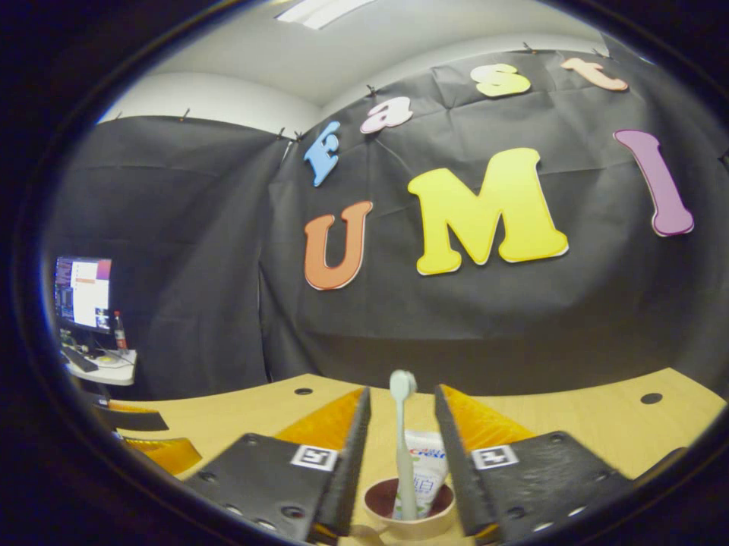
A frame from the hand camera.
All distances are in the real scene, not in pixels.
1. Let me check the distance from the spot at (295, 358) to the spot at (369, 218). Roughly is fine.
67cm
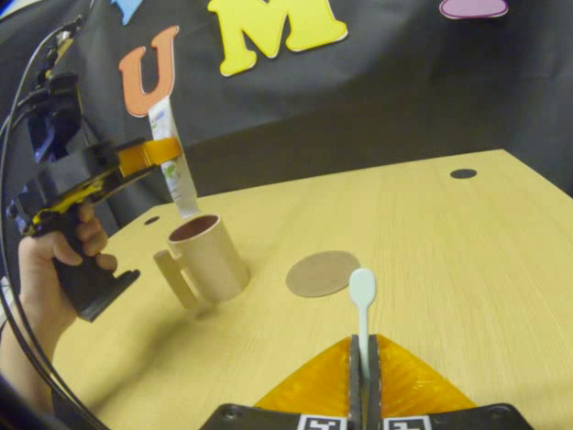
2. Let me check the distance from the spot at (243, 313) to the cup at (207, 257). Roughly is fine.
9cm
